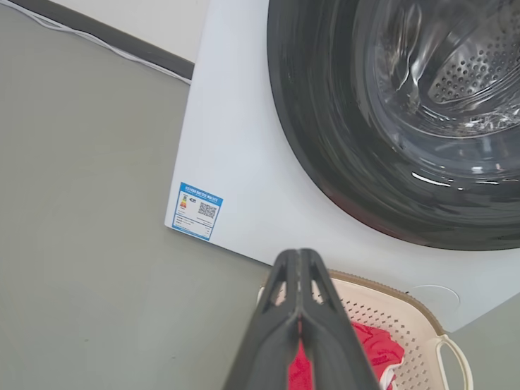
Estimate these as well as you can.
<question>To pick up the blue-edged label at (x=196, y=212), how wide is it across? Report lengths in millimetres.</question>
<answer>I'd say 69 millimetres.</answer>
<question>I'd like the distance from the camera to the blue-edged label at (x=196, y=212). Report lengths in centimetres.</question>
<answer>Its depth is about 56.9 centimetres.</answer>
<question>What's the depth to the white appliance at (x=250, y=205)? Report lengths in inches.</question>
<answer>Around 21.3 inches.</answer>
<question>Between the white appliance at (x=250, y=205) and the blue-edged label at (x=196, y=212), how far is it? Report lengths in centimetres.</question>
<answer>I get 9.7 centimetres.</answer>
